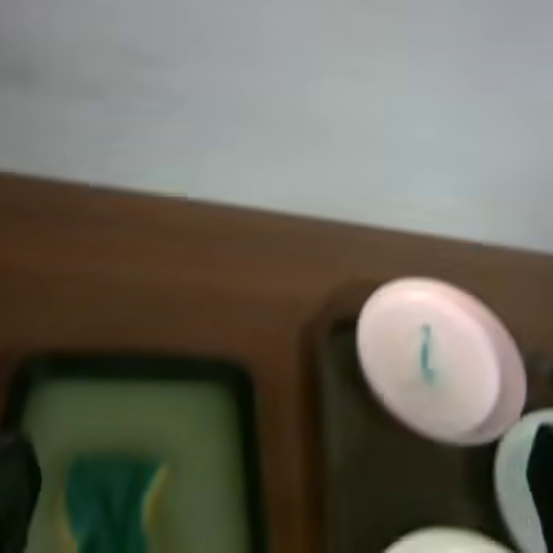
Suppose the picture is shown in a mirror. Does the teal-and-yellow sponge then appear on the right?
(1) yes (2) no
(1) yes
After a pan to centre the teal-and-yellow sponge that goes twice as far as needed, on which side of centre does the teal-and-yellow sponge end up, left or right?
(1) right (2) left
(1) right
